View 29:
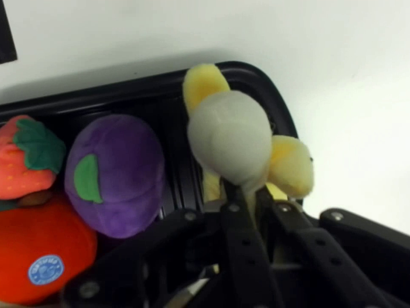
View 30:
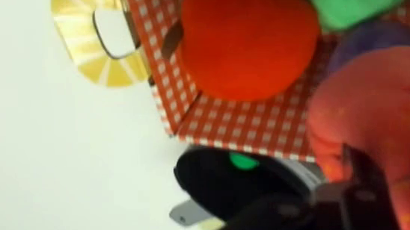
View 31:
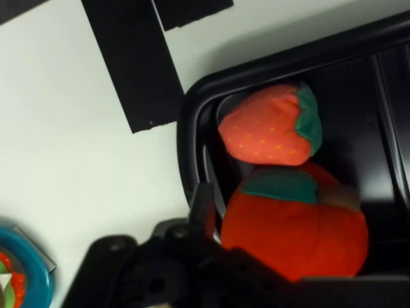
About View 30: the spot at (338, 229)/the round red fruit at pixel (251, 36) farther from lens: round red fruit at pixel (251, 36)
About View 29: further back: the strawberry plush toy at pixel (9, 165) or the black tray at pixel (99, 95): black tray
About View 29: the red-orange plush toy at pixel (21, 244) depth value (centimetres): 18.3
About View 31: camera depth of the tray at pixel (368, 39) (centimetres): 17.7
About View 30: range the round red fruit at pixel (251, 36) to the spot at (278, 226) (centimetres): 18.7
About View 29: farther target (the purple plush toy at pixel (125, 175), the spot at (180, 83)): spot at (180, 83)
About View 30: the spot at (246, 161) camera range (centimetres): 46.0
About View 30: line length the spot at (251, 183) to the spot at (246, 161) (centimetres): 1.9
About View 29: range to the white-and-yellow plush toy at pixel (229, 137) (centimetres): 14.6
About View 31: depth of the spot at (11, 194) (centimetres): 33.8
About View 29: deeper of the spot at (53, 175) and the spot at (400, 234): spot at (53, 175)
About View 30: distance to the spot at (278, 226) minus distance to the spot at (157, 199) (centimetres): -53.9
